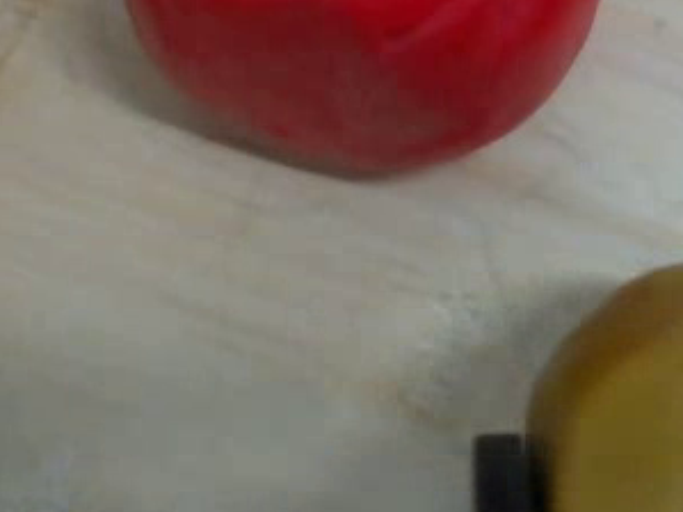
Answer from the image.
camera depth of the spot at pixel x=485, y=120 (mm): 211
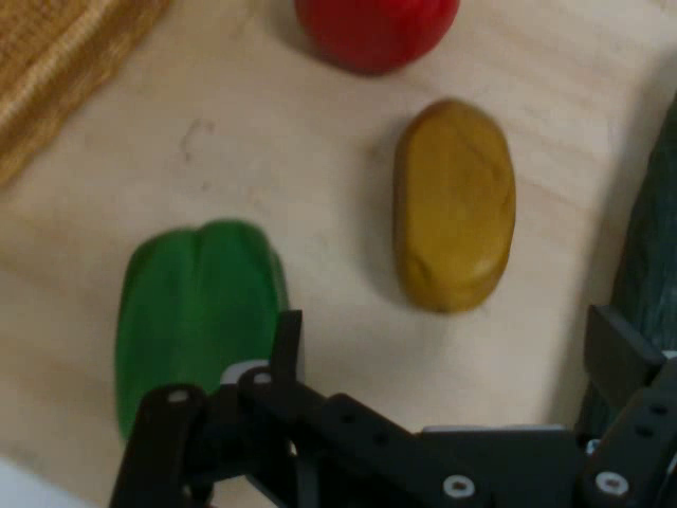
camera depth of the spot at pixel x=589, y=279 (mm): 288
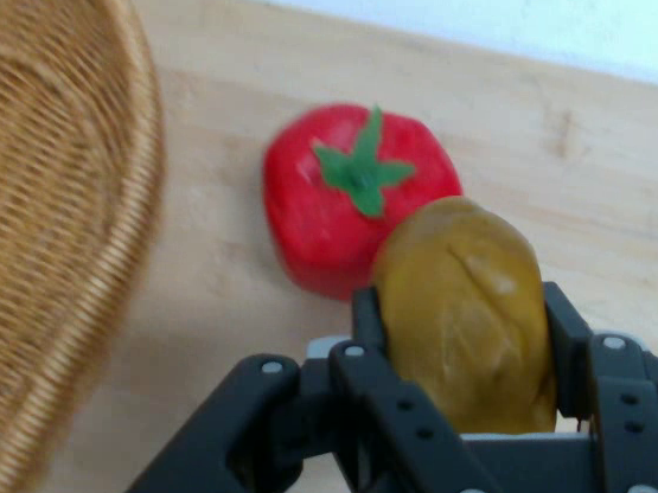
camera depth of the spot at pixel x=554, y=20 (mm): 355
